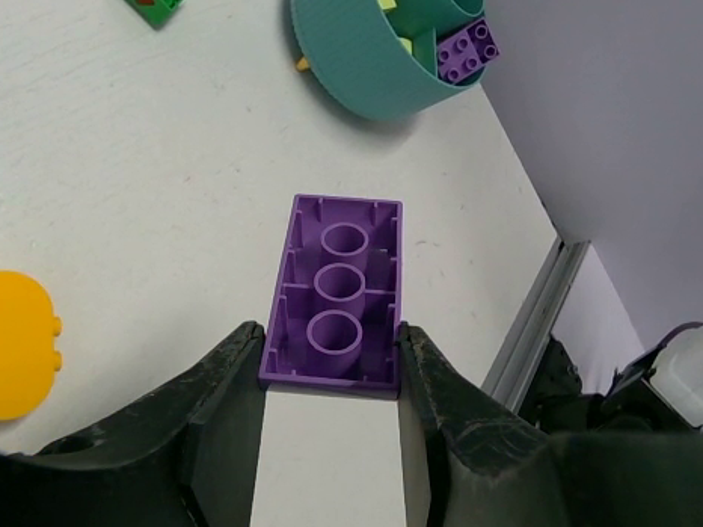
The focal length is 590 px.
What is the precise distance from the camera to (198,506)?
8.2cm

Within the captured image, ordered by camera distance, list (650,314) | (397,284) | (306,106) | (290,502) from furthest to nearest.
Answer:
1. (650,314)
2. (306,106)
3. (290,502)
4. (397,284)

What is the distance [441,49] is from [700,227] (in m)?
0.45

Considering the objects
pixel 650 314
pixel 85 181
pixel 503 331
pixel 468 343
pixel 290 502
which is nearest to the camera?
pixel 85 181

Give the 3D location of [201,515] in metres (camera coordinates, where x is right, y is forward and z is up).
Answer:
(-0.021, 0.083, -0.036)

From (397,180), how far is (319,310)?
1.234 feet

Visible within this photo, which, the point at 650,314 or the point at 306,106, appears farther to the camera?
the point at 650,314

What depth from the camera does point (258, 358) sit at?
0.431 ft

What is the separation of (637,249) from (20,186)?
2.281 ft

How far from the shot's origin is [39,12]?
0.32 metres

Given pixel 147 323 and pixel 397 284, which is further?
pixel 147 323

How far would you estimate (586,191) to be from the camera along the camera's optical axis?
734mm

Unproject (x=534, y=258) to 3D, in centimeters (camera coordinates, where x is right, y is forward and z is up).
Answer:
(20.7, 66.8, 0.5)

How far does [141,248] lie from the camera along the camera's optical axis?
1.105 feet

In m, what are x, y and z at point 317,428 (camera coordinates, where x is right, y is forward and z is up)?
(-0.023, 0.400, -0.111)

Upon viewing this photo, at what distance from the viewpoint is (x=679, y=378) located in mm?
468

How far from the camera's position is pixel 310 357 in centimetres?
14.1

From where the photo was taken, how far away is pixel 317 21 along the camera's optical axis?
419 millimetres

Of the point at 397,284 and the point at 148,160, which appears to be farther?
the point at 148,160

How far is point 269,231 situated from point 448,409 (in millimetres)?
326

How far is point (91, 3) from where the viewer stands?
0.35m

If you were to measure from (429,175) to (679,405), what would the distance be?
286 mm

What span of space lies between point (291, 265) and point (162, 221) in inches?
8.25
